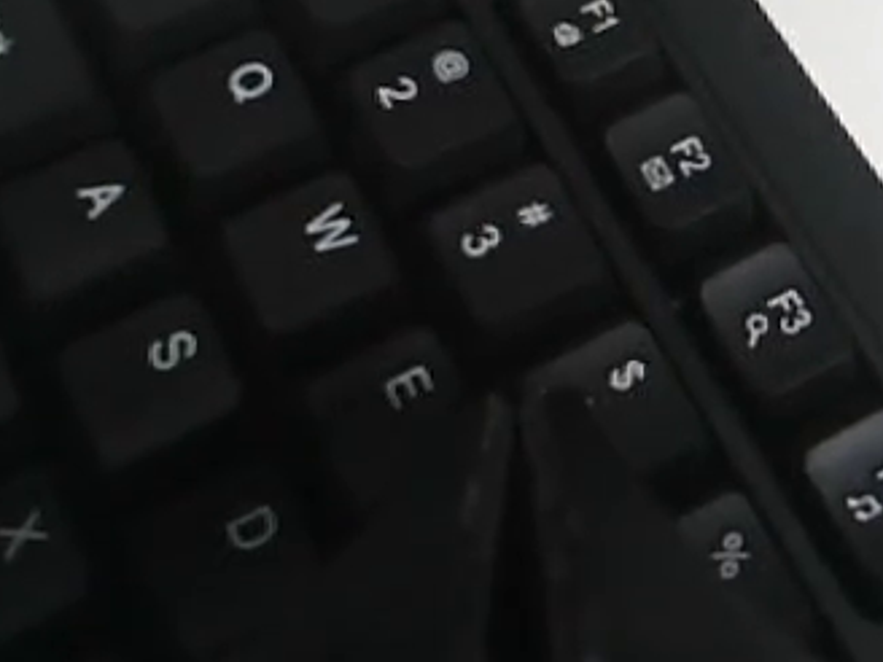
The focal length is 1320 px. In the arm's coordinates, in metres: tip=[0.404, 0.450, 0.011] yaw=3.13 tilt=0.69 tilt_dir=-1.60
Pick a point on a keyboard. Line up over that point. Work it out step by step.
Keyboard: at (332, 95)
Spot straight below the gripper: (510, 564)
Gap right in the image ≈ -0.020 m
Gap up in the image ≈ 0.050 m
Image right, in the arm's axes = (cos(yaw), sin(yaw)) = (cos(3.13), sin(3.13)) = (-1.000, 0.012)
Image up, in the arm's axes = (-sin(yaw), cos(yaw)) = (-0.012, -1.000)
Move = gap right × image right + gap up × image up = -0.020 × (-1.000, 0.012) + 0.050 × (-0.012, -1.000) = (0.019, -0.050) m
New position = tip + move = (0.404, 0.450) + (0.019, -0.050) = (0.423, 0.400) m
Distance to move = √(0.019² + (-0.050)²) = 0.053 m
Lined up before the move (within 0.02 m)? 0.053 ≥ 0.02, so no
